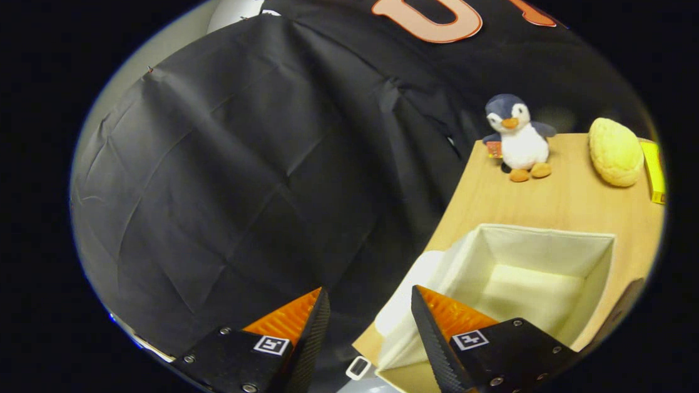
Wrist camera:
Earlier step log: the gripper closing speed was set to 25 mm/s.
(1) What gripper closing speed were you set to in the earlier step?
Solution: 25 mm/s
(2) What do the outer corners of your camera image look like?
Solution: Black, outside the round view
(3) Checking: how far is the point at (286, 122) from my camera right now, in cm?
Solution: 64.9 centimeters
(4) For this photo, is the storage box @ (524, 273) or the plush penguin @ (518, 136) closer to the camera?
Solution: the storage box
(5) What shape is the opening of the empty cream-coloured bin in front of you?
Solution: Its opening is roughly rectangular.
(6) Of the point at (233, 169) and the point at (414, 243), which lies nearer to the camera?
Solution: the point at (233, 169)
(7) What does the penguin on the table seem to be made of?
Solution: Soft plush fabric
